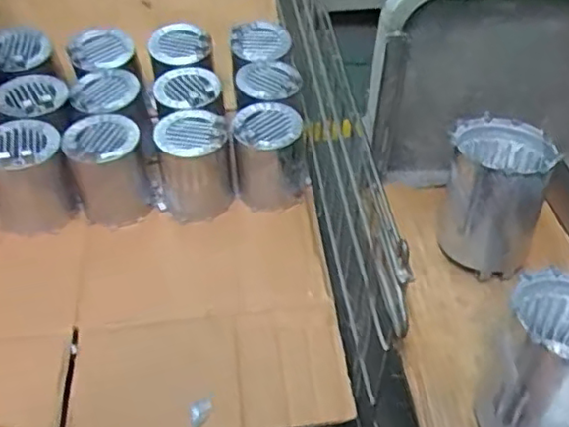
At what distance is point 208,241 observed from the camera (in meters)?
0.82

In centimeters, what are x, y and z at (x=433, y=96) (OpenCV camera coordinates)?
(15.3, -11.9, 63.7)

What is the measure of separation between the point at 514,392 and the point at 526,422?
0.078 ft

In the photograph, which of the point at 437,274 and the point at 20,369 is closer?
the point at 437,274

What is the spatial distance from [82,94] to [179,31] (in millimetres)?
173

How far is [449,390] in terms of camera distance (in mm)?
506

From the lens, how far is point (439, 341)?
537mm

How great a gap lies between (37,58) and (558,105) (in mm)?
674

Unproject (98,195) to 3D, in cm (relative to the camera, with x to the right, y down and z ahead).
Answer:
(-23.3, -2.3, 84.2)

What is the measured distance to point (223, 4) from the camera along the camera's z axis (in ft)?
4.04

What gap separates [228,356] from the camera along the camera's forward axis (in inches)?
28.75

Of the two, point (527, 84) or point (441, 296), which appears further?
point (527, 84)

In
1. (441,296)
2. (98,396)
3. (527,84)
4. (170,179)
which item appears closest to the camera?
(441,296)

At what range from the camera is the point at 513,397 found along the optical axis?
0.43 m

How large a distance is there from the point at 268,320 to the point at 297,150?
0.696ft

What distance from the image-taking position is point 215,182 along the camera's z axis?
809 millimetres

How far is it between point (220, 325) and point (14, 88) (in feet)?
1.34

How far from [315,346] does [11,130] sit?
443mm

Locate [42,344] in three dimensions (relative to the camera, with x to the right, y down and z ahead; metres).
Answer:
(-0.258, 0.141, 0.727)

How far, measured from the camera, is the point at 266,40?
913 millimetres

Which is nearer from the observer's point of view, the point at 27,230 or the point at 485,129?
the point at 485,129

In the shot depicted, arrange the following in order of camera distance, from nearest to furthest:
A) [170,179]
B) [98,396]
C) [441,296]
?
[441,296]
[98,396]
[170,179]

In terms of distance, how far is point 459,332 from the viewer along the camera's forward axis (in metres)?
0.55
